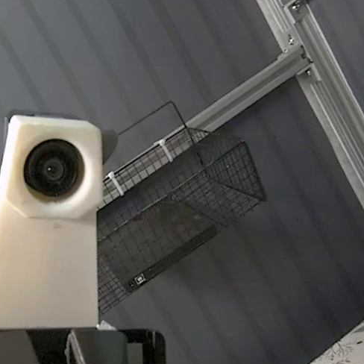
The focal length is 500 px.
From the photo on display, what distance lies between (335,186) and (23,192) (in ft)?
2.576

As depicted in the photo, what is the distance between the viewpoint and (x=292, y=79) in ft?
2.862

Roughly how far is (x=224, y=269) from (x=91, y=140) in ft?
2.199

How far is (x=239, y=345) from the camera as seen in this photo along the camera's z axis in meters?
0.827

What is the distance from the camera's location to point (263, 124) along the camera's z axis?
853 millimetres

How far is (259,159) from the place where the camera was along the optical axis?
0.849 metres

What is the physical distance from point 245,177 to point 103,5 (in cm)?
32.1

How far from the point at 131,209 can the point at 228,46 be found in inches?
11.34

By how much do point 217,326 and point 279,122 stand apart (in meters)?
0.325

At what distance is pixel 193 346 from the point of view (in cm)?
79.9

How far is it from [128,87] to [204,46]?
13.8cm

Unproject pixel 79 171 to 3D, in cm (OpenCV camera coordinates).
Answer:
(-3.8, -0.3, 17.8)

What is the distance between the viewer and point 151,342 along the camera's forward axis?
0.199m

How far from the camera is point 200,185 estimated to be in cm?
77.4

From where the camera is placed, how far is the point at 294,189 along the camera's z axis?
86.9 cm

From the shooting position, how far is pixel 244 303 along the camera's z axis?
0.832 m

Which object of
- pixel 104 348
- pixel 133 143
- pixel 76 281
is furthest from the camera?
pixel 133 143

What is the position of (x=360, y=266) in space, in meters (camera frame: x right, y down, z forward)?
(0.291, 0.137, 0.906)

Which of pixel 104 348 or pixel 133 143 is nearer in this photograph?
pixel 104 348

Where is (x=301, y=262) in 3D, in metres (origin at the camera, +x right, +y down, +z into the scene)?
(0.187, 0.127, 0.869)

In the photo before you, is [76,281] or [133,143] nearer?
[76,281]

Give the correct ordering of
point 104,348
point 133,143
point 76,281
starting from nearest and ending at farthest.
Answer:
point 104,348 → point 76,281 → point 133,143
